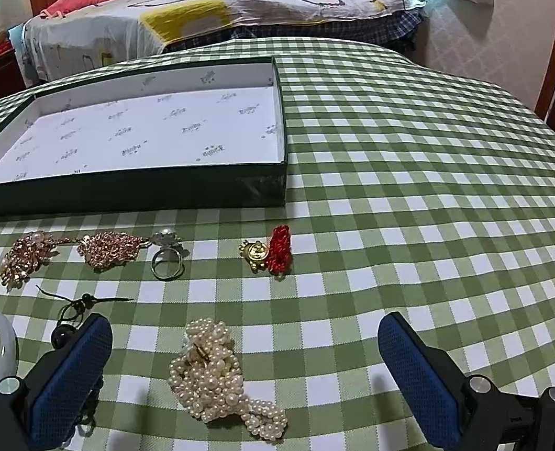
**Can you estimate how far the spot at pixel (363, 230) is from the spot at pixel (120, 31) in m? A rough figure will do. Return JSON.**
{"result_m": 0.72}

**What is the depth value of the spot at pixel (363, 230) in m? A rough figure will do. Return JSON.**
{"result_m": 0.20}

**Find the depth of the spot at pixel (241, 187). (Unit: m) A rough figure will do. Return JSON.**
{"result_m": 0.20}

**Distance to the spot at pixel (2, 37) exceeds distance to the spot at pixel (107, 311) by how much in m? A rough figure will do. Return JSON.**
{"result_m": 1.11}

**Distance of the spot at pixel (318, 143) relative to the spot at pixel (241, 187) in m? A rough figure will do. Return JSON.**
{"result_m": 0.10}

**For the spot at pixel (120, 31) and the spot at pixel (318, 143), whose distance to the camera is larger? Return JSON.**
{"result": "spot at pixel (120, 31)"}

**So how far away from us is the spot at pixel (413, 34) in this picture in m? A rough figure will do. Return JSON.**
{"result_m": 1.32}

